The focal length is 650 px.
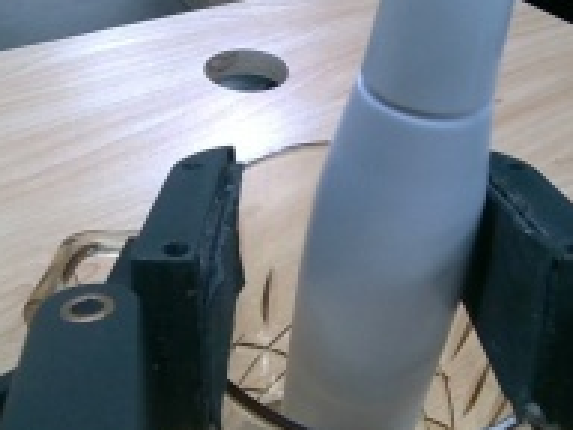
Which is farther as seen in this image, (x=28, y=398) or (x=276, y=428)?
(x=276, y=428)

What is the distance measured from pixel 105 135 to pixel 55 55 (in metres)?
0.090

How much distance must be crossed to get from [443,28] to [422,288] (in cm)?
3.6

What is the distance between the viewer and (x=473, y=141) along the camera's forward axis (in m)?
0.082

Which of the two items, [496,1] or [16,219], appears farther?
[16,219]

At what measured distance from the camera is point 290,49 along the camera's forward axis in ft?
1.303

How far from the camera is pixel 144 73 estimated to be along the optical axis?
0.362 metres

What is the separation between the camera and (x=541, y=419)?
0.263 ft

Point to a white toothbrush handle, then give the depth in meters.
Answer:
(401, 195), 0.084 meters

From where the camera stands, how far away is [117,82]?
0.352 metres

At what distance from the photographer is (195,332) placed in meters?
0.076

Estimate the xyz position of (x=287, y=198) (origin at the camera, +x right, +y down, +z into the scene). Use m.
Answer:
(0.000, -0.004, 0.146)

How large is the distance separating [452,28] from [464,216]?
0.026m

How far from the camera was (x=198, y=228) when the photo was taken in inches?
3.14

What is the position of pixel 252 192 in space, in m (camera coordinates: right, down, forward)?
(-0.007, -0.005, 0.132)

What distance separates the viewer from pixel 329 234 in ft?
0.299

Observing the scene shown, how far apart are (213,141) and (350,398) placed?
230mm

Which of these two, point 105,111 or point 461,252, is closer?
point 461,252
